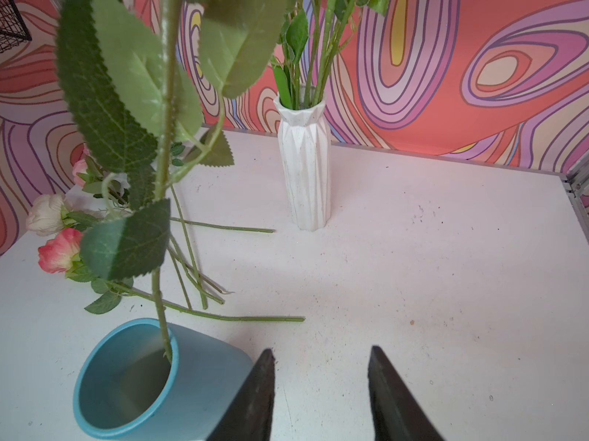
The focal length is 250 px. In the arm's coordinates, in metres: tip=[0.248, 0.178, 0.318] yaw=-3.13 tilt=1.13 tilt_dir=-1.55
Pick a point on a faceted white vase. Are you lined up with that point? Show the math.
Faceted white vase: pixel (303, 131)
Where the gripper would land if it went straight down: (325, 409)
Offset right in the picture: about -0.028 m
Offset up in the picture: about 0.282 m
Picture right, in the arm's axes = (cos(yaw), sin(yaw)) = (cos(-3.13), sin(-3.13)) = (-1.000, -0.012)
Picture up, in the arm's axes = (-sin(yaw), cos(yaw)) = (0.012, -1.000)
Move = offset right * picture right + offset up * picture up = -0.028 * (-1.000, -0.012) + 0.282 * (0.012, -1.000) = (0.031, -0.282) m
Goal = tip + move = (0.248, 0.178) + (0.031, -0.282) = (0.279, -0.104) m
Length of the move = sqrt(0.031^2 + (-0.282)^2) = 0.284 m
Lined up (within 0.02 m)? 0.284 >= 0.02, so no
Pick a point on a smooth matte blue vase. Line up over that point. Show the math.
Smooth matte blue vase: pixel (124, 374)
Where the gripper would land if it went straight down: (325, 409)
Offset right in the picture: about -0.173 m
Offset up in the picture: about 0.014 m
Picture right, in the arm's axes = (cos(yaw), sin(yaw)) = (cos(-3.13), sin(-3.13)) = (-1.000, -0.012)
Picture up, in the arm's axes = (-sin(yaw), cos(yaw)) = (0.012, -1.000)
Move = offset right * picture right + offset up * picture up = -0.173 * (-1.000, -0.012) + 0.014 * (0.012, -1.000) = (0.173, -0.012) m
Goal = tip + move = (0.248, 0.178) + (0.173, -0.012) = (0.421, 0.166) m
Length of the move = sqrt(0.173^2 + (-0.012)^2) = 0.173 m
Lined up before the move (within 0.02 m)? 0.173 >= 0.02, so no
